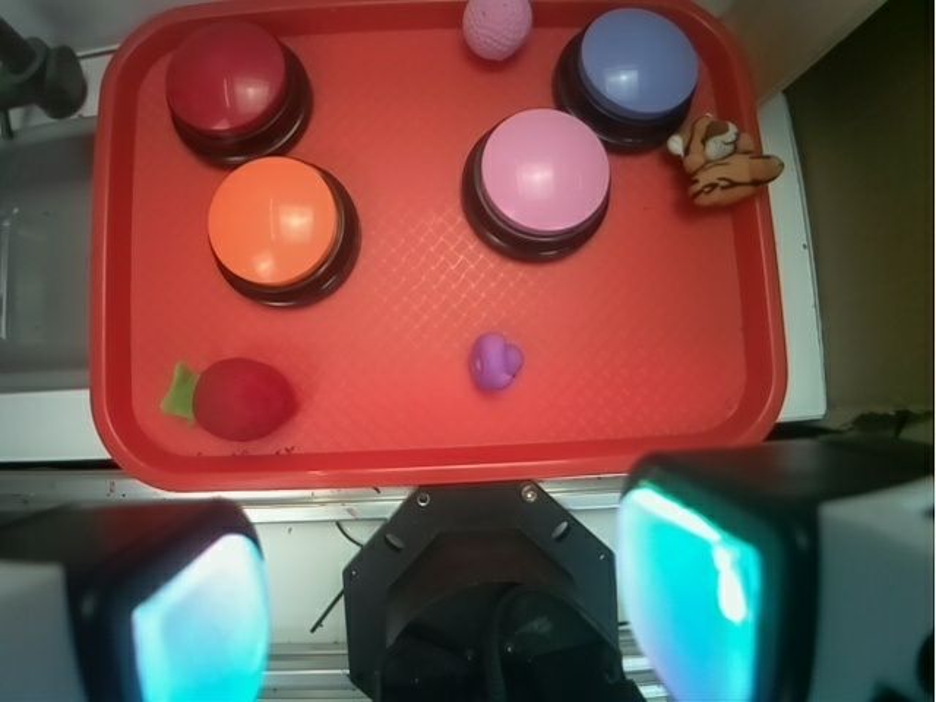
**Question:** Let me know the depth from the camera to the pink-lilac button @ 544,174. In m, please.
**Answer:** The depth is 0.255 m.

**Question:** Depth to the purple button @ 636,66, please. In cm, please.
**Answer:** Roughly 25.6 cm.

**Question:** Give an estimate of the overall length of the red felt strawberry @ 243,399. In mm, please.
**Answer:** Estimated 65 mm.

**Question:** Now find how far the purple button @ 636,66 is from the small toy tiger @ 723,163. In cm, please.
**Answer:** Close to 7.3 cm.

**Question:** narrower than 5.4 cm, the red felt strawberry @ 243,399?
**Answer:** Yes

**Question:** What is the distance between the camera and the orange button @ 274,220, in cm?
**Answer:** 25.0 cm.

